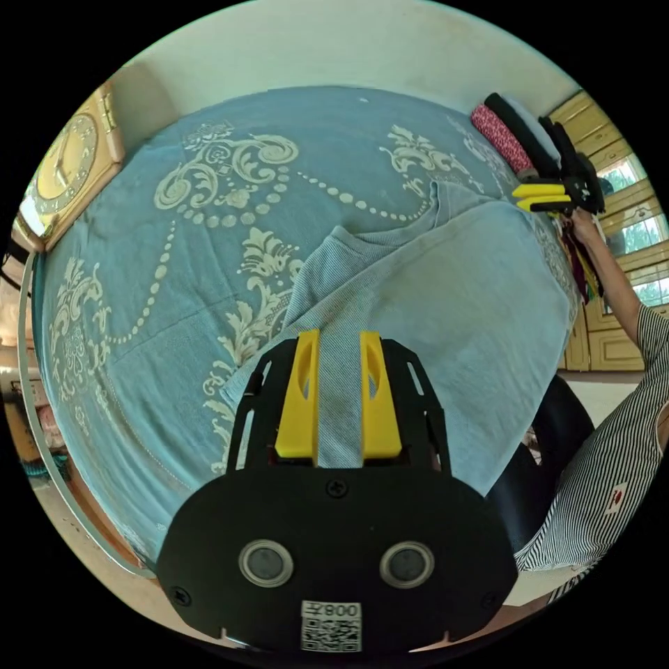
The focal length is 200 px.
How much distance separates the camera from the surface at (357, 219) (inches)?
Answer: ~11 inches
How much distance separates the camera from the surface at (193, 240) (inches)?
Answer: ~9 inches
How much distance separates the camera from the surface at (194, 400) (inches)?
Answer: ~8 inches
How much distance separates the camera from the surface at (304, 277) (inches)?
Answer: ~9 inches
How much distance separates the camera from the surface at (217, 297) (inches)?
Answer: ~9 inches
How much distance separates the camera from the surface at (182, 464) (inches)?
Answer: ~8 inches
